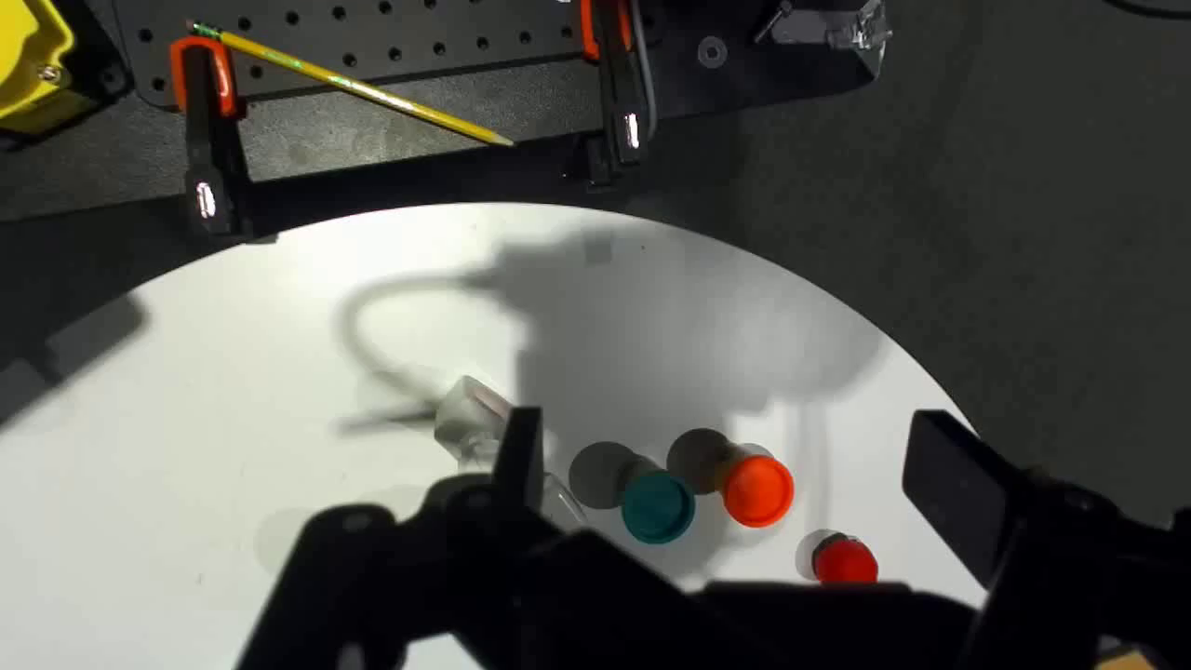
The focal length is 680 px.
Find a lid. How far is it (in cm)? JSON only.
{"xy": [758, 485], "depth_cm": 47.0}
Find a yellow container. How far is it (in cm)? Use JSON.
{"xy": [39, 100], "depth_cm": 35.9}
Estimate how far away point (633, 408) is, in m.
0.500
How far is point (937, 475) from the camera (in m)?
0.146
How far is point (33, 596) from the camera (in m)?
0.444
